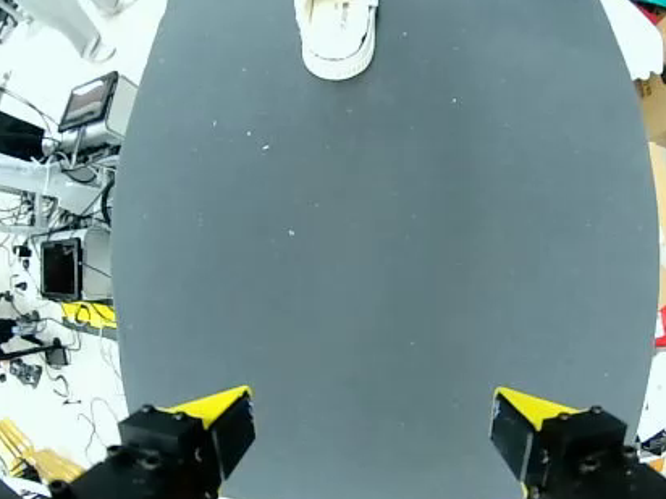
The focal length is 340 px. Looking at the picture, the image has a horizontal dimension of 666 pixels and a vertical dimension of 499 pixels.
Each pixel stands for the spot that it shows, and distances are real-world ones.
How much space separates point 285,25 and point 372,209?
26.5cm

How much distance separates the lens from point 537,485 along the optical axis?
5.8 centimetres

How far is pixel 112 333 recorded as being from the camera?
47.21 inches

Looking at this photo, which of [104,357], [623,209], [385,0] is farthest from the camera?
[104,357]

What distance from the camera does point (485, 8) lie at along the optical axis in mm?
328

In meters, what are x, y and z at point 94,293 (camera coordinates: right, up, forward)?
(-0.790, -0.131, 0.912)

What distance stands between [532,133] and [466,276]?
0.18 meters

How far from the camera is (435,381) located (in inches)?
12.32

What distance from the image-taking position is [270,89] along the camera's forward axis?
352mm

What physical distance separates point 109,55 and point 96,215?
1.04m

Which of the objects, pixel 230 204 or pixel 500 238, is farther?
pixel 230 204

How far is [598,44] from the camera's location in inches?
12.03

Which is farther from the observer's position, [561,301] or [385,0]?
[385,0]

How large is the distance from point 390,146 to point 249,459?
38.1 centimetres

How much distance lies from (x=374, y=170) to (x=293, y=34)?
0.21 m

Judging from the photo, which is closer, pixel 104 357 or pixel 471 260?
pixel 471 260

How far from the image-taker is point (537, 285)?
305 millimetres

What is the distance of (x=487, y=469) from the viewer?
0.30 metres

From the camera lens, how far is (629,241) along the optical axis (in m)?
0.29

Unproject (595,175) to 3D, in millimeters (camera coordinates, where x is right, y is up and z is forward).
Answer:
(300, 91, 301)

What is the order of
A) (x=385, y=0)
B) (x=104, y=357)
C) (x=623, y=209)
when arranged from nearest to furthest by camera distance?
(x=623, y=209) → (x=385, y=0) → (x=104, y=357)

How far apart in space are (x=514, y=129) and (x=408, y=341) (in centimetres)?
25.4

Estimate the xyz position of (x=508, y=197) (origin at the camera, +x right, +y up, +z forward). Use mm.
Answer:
(178, 55, 313)
